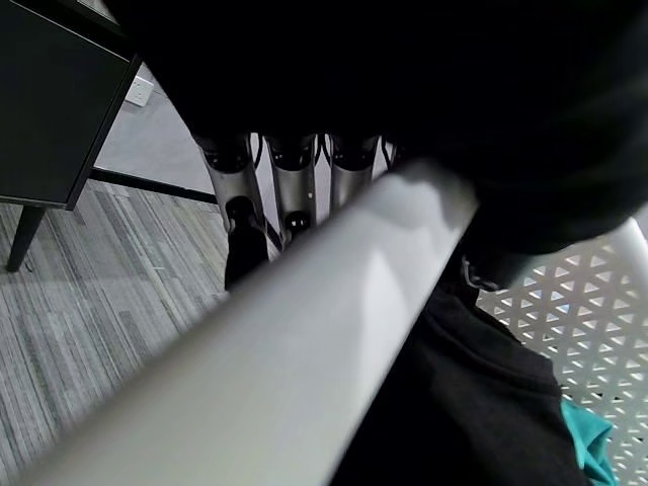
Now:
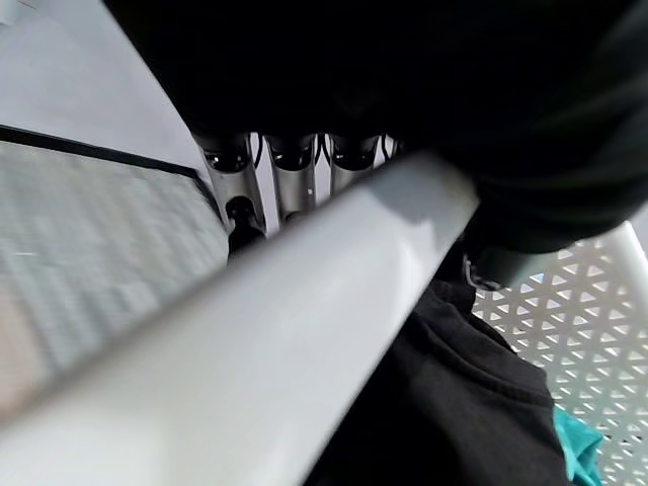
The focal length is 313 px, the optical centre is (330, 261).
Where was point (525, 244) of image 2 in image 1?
on the gripper
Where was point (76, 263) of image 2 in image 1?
[188, 274]
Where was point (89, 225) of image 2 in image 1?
[193, 246]
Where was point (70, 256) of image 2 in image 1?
[184, 269]
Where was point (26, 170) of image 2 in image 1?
[149, 206]
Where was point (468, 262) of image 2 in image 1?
on the gripper
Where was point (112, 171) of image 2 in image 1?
[202, 206]
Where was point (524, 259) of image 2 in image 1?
on the gripper
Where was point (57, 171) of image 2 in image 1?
[168, 207]
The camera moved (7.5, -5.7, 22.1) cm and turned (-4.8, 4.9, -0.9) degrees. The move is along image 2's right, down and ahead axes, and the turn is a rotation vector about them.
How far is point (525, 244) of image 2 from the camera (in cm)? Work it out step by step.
Match in image 1: it moves with the camera, so can't triangulate
Depth ≈ 8.5 cm
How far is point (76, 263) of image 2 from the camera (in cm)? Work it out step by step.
Match in image 1: (188, 274)
Lens distortion: small
Without the rotation = (188, 274) rotated by (4.8, -4.9, 0.9) degrees = (154, 245)
Disparity in x = 154 − 76 = 78 px
Pixels from centre = 154 − 330 = -176 px
Depth = (focal length × move right − pixels from centre × move ahead) ÷ disparity = (313 × 7.5 − (-176) × 22.1) ÷ 78 = (2347.5 − (-3889.6)) ÷ 78 = 6237.1 ÷ 78 = 80.0 cm
